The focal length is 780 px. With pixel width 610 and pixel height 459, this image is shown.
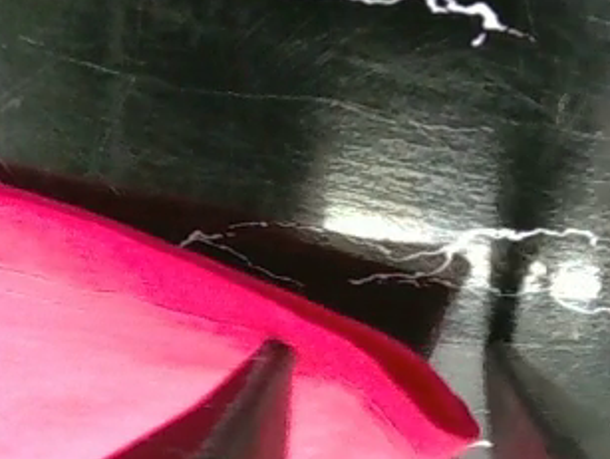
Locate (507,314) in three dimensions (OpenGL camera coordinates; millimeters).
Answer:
(37, -16, -138)

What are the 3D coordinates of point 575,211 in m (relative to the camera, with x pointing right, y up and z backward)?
(0.043, 0.003, -0.120)

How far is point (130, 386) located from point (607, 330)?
0.094m

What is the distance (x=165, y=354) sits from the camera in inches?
5.96

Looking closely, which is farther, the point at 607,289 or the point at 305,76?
the point at 607,289

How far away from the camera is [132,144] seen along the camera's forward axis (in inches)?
4.81

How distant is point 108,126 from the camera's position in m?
0.120

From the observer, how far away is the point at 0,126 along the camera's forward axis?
0.404 ft

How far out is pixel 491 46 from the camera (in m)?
0.103

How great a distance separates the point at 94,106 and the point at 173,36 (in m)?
0.018

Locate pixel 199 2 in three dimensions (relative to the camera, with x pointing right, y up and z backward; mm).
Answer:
(-13, 29, -105)

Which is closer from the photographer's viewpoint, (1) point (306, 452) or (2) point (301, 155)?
(2) point (301, 155)

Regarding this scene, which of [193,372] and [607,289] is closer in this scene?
[607,289]

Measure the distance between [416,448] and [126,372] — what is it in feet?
0.197

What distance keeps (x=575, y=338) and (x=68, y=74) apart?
0.318 ft

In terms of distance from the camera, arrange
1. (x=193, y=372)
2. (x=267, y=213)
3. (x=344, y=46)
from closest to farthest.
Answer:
1. (x=344, y=46)
2. (x=267, y=213)
3. (x=193, y=372)

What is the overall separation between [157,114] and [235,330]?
0.044 m

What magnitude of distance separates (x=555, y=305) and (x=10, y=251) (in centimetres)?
9.3

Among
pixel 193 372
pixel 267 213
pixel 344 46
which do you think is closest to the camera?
pixel 344 46

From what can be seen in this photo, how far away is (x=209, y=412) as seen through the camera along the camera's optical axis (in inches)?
4.32

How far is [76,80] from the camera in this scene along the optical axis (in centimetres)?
11.6

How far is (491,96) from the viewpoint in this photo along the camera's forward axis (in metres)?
0.108

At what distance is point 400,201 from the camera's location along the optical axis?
4.84 inches
